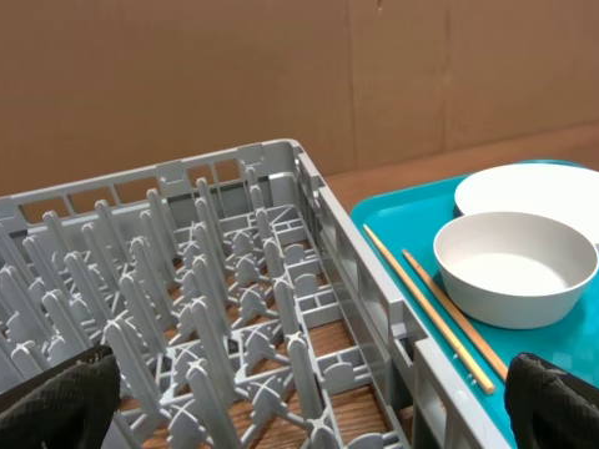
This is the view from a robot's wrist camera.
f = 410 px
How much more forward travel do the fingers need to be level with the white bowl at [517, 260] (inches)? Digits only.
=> 9.6
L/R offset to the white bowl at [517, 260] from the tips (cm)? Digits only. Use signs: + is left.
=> -18.3
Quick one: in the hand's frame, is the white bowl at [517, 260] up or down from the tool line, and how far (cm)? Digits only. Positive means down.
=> 11.6
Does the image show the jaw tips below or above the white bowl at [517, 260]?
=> below
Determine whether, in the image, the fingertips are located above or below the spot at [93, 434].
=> above
